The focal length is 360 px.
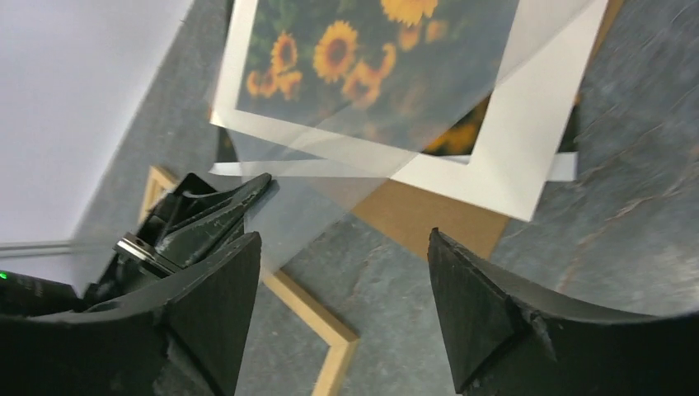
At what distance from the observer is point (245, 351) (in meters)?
0.410

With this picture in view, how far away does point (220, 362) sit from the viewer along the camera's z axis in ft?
0.335

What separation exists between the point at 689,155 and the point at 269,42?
373 millimetres

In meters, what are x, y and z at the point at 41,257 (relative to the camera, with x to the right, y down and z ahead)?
(-0.761, 0.145, 0.878)

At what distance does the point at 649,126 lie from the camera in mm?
192

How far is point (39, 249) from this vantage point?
87.5cm

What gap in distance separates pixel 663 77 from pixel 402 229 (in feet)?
0.592

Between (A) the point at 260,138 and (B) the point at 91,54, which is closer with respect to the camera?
(A) the point at 260,138

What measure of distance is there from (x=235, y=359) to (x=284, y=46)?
1.128 feet

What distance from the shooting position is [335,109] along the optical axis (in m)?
0.333

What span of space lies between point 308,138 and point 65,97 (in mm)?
510

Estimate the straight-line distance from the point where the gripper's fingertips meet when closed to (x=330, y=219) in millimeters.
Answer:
185

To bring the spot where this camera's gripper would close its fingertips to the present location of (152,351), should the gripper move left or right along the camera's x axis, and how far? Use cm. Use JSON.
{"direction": "left", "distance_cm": 3.6}

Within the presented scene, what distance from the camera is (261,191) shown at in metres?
0.230

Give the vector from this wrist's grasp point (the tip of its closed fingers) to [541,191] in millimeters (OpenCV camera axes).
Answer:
(124, -21, 73)

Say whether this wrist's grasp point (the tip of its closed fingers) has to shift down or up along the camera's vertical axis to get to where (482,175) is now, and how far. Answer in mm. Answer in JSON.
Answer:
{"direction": "up", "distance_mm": 33}

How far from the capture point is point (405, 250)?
0.927 feet

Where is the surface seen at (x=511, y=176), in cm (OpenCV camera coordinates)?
(10.6, -1.4, 23.0)

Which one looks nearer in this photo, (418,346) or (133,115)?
(418,346)

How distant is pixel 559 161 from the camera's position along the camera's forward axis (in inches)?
8.51

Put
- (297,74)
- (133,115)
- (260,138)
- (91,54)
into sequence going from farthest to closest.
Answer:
(133,115)
(91,54)
(260,138)
(297,74)

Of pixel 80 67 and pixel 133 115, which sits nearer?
pixel 80 67

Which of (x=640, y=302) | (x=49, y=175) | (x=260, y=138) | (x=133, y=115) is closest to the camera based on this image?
(x=640, y=302)

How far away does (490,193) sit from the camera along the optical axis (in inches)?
9.37

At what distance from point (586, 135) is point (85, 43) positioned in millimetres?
662

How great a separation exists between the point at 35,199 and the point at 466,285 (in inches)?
37.53

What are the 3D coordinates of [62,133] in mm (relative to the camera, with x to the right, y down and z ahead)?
(-523, -121, 647)
